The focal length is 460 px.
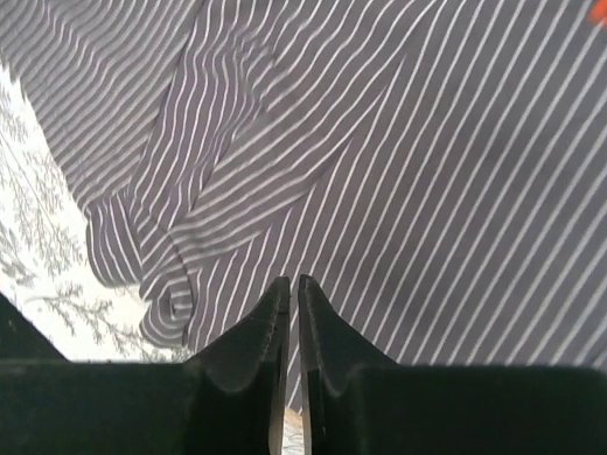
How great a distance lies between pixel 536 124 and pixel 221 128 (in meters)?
0.135

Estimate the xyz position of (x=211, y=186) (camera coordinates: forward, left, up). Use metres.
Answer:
(0.228, 0.046, 0.021)

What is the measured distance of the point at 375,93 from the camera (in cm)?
18.5

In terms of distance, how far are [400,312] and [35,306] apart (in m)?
0.254

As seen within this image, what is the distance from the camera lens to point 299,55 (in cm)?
19.6

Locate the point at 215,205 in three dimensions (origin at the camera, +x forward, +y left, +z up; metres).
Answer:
(0.229, 0.044, 0.011)

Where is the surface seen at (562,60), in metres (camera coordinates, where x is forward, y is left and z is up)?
(0.156, -0.088, 0.057)

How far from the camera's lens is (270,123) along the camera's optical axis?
20.8 cm

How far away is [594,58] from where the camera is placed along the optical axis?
5.99 inches

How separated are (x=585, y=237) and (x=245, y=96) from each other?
0.150 metres

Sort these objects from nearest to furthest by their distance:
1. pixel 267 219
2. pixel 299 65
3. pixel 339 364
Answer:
pixel 339 364, pixel 299 65, pixel 267 219

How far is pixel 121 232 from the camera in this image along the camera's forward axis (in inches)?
10.25

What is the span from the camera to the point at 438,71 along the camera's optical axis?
17.4 centimetres

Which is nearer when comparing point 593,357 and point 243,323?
point 243,323

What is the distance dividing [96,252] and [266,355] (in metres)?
0.224

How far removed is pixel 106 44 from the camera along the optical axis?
0.794 ft

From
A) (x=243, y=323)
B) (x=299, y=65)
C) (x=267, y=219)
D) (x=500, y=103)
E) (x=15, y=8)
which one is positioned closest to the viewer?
(x=243, y=323)

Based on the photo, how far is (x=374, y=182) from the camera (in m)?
0.192

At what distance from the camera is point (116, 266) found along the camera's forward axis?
26.9cm

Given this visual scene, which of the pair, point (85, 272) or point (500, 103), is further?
point (85, 272)

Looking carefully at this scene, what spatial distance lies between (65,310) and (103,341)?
0.036m

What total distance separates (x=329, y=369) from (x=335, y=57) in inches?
5.81

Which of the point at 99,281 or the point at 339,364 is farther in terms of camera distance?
the point at 99,281
